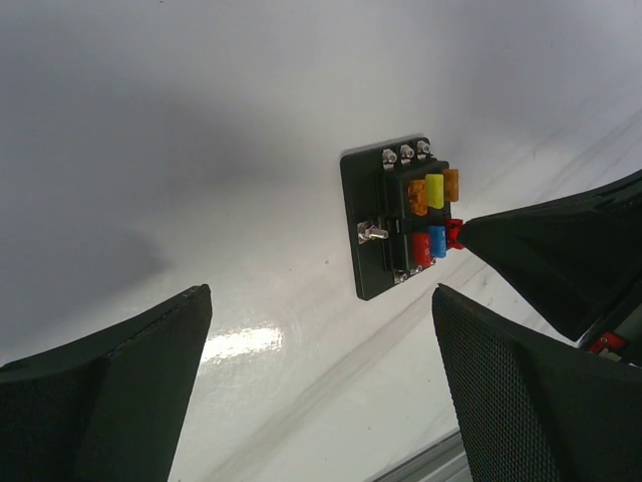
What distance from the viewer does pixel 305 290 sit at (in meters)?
0.20

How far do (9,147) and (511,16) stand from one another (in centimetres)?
30.2

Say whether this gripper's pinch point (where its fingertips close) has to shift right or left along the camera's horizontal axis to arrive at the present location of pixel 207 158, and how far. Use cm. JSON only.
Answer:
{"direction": "left", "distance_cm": 3.9}

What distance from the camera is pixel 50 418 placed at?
0.06 meters

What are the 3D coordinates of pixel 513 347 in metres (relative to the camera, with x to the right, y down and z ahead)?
(0.043, 0.023, 0.087)

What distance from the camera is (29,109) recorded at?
121mm

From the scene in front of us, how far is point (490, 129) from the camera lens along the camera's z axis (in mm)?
279

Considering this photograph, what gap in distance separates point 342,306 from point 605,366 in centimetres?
15.1

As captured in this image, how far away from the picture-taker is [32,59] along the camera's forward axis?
11.9cm

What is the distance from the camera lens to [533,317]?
0.39 meters

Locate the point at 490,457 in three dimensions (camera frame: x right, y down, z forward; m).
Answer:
(0.043, 0.055, 0.099)

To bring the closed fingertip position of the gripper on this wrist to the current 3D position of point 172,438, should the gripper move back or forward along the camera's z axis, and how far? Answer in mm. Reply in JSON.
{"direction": "back", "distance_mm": 35}

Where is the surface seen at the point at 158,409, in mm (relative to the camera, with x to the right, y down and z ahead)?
(-44, 45, 105)

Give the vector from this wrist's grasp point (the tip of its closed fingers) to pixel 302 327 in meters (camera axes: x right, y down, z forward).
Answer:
(-0.003, 0.026, 0.054)

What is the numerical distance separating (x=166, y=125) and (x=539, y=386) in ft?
0.46

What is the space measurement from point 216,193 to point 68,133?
55mm

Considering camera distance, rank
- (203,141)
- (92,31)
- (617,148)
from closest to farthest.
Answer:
(92,31) < (203,141) < (617,148)

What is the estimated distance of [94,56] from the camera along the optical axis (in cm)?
12.8

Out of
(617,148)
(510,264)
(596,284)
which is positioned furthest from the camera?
(617,148)

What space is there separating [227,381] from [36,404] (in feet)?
0.42

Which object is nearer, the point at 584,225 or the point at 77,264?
the point at 77,264

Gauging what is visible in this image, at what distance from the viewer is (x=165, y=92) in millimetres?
143

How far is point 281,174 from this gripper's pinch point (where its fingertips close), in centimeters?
5.9

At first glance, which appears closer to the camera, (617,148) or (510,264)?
(510,264)

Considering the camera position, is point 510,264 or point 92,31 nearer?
point 92,31

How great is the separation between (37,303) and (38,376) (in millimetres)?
83

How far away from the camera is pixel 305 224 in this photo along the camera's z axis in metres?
0.19
